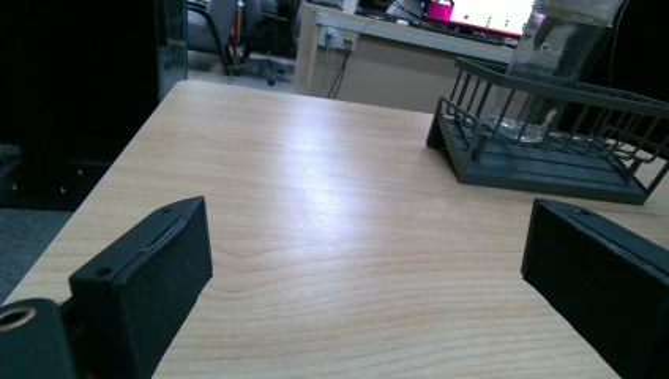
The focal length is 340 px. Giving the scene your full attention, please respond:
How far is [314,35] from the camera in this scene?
1.519 m

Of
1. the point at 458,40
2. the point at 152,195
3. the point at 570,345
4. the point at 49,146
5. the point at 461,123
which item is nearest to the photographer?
the point at 570,345

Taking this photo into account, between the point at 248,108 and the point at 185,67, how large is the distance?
155.9 centimetres

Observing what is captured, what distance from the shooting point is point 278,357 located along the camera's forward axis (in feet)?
0.464

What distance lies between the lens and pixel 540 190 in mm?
348

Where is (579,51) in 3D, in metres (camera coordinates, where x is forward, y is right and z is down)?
(0.292, 0.211, -0.119)

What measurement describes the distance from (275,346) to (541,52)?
0.319 meters

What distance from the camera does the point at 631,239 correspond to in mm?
70

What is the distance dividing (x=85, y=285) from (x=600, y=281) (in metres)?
0.096

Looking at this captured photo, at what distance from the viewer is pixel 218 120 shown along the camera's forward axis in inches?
13.96

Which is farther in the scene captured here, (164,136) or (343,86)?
(343,86)

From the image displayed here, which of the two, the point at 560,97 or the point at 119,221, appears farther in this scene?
the point at 560,97

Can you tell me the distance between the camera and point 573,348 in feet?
0.576

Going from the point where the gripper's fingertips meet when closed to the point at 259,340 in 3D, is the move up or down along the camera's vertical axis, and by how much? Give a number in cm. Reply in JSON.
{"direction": "down", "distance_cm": 5.7}

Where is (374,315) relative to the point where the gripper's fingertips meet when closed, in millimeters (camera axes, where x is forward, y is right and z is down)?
(57, 10, 55)

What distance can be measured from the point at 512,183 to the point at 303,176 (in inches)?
8.27

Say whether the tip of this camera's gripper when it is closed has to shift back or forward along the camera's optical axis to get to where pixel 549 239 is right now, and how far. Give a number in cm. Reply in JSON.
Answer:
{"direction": "back", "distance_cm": 2.9}

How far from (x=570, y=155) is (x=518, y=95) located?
0.423 ft

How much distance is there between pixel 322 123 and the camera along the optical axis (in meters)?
0.408

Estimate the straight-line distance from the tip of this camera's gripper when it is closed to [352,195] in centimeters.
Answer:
15.8

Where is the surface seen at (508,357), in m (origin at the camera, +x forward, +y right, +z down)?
(0.163, 0.084, 0.081)

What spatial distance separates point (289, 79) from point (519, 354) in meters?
3.373

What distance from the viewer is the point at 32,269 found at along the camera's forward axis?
15.7cm

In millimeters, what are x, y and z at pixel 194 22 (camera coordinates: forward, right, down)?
(2766, -1136, -1356)

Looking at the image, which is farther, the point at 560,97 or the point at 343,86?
the point at 343,86

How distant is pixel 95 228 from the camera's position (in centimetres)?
18.6

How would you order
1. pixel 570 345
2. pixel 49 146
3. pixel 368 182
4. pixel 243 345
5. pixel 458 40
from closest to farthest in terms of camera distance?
pixel 243 345, pixel 570 345, pixel 368 182, pixel 49 146, pixel 458 40
